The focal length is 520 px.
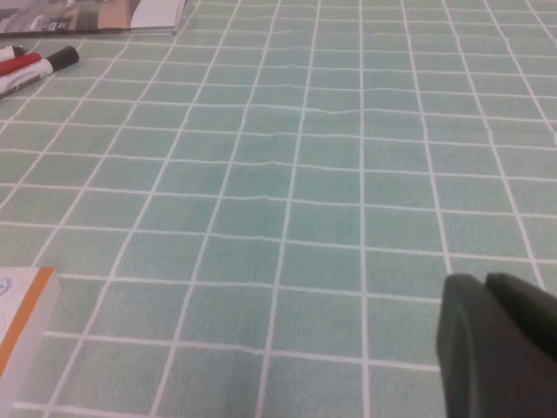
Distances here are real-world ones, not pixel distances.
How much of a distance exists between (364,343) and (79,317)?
15.0cm

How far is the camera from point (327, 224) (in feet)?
1.091

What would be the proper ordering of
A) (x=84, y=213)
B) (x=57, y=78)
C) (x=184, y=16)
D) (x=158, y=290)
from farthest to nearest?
(x=184, y=16) > (x=57, y=78) > (x=84, y=213) > (x=158, y=290)

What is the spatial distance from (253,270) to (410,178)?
137mm

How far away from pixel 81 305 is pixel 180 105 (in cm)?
21.8

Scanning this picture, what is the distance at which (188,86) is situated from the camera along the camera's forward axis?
47.7 centimetres

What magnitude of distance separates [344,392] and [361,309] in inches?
1.98

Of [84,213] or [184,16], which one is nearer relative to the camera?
[84,213]

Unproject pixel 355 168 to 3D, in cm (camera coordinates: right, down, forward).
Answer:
(6.0, -3.3, 37.7)

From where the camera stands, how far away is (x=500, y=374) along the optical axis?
0.074 metres

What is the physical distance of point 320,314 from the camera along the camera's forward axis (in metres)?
0.279

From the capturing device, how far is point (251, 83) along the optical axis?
47.9 cm

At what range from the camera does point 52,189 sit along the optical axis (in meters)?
0.367

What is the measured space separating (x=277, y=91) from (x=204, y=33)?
153 mm

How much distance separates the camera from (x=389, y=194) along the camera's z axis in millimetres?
354

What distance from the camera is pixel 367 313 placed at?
0.279 metres

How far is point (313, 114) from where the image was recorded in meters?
0.435

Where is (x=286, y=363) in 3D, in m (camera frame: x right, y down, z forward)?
(0.007, 0.073, 0.257)

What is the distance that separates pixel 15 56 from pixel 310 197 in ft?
1.100

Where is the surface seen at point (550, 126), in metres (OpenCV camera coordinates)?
(0.216, -0.069, 0.411)

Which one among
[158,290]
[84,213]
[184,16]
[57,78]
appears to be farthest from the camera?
[184,16]

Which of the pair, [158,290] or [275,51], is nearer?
[158,290]

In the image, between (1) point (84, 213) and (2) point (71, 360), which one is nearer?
(2) point (71, 360)
